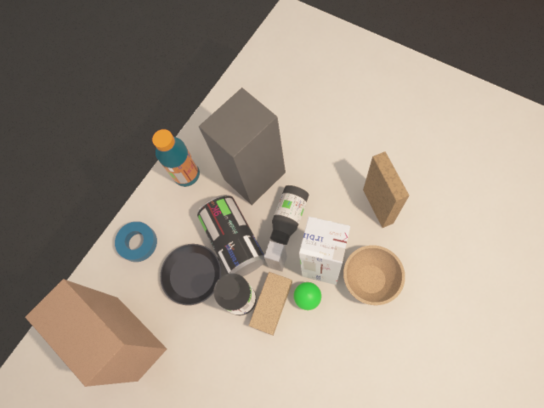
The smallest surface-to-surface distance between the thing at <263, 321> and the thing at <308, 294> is 1 centimetre.
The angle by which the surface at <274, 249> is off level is 0°.
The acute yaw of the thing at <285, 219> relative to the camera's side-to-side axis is 70°.
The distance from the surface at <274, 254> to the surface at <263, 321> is 11 centimetres.
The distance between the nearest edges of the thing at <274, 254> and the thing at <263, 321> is 1 centimetre.
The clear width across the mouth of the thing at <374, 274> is 8 centimetres.
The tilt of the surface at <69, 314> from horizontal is 0°.
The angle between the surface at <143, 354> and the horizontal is 90°.
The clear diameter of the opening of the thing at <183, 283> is 10 centimetres.
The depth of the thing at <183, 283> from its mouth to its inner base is 1 centimetre.
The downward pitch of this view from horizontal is 70°.
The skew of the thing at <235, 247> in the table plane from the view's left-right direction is 62°.
